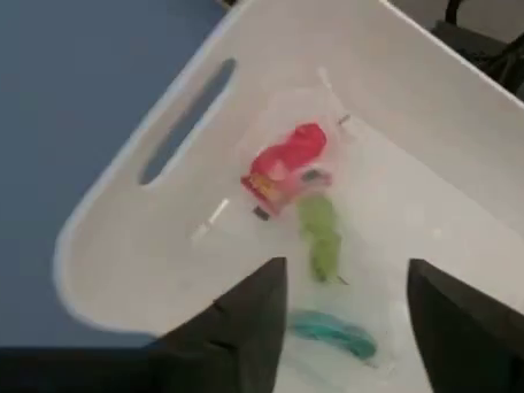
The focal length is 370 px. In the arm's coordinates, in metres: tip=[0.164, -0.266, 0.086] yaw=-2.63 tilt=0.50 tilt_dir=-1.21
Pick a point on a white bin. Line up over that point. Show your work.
White bin: pixel (429, 218)
Going straight down, the gripper lands at: (322, 265)
Offset right in the picture ~ 0.059 m
Offset up in the picture ~ 0.025 m
Picture right, in the arm's axes = (cos(yaw), sin(yaw)) = (cos(-2.63), sin(-2.63)) = (-0.872, -0.490)
Picture up, in the arm's axes = (-sin(yaw), cos(yaw)) = (0.490, -0.872)
Move = offset right * picture right + offset up * picture up = 0.059 * (-0.872, -0.490) + 0.025 * (0.490, -0.872) = (-0.039, -0.051) m
Goal = tip + move = (0.164, -0.266) + (-0.039, -0.051) = (0.125, -0.317) m
Distance to move = sqrt((-0.039)**2 + (-0.051)**2) = 0.064 m
Already lined up (within 0.02 m)? 0.064 >= 0.02, so no
